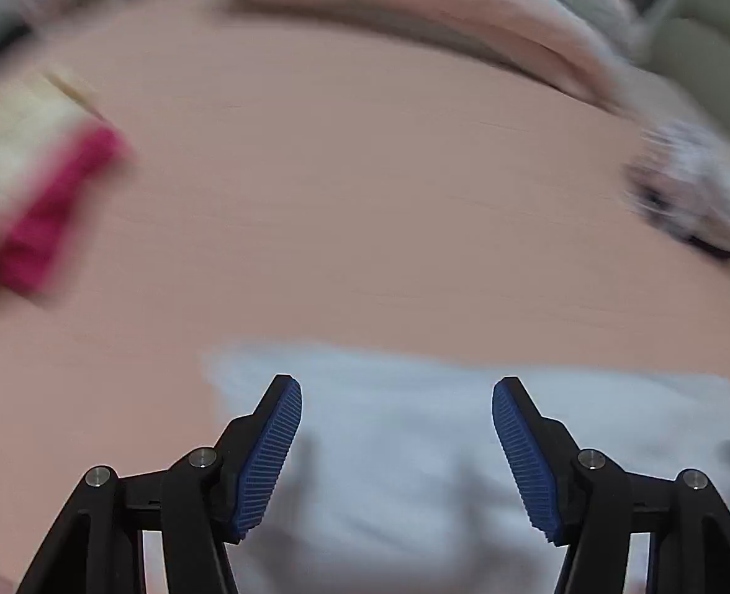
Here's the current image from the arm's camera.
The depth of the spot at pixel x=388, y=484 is 17.0cm.
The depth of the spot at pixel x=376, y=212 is 28.9cm.
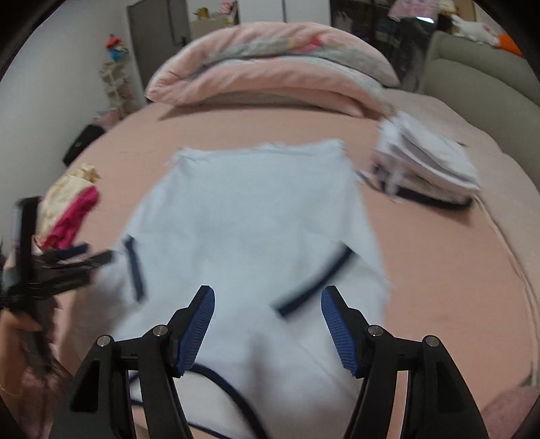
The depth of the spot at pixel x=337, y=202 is 27.7cm.
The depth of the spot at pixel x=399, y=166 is 26.1cm.
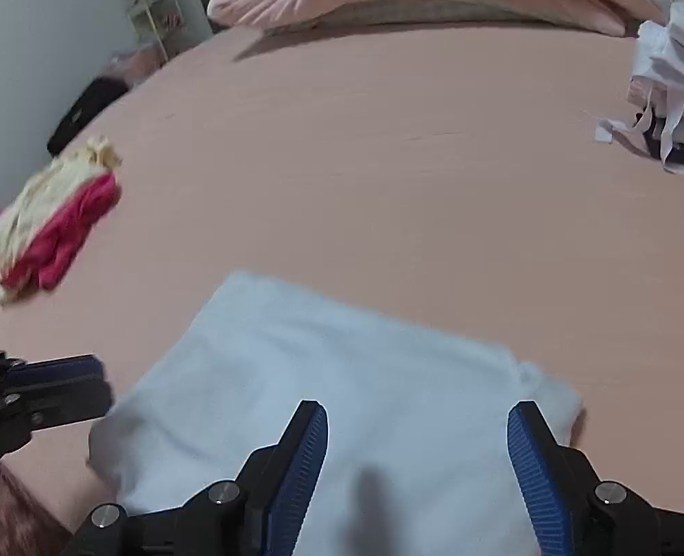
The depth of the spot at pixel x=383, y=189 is 34.7cm.
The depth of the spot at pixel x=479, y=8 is 61.3cm.
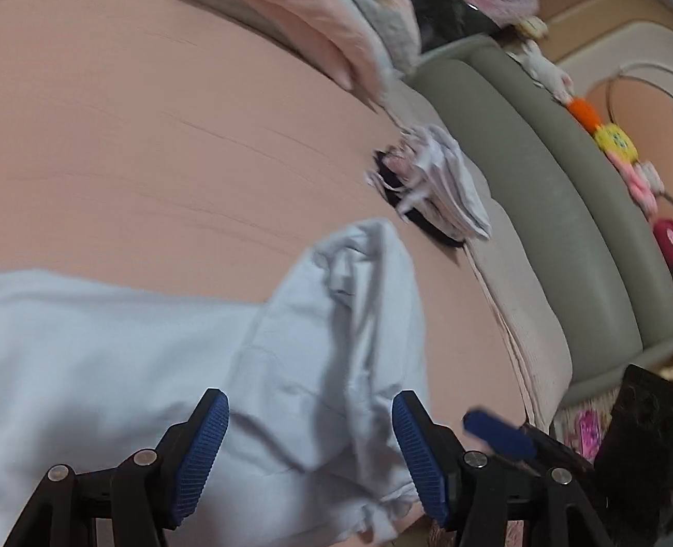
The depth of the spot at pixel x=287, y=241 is 25.2cm.
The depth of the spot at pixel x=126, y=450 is 9.4cm.
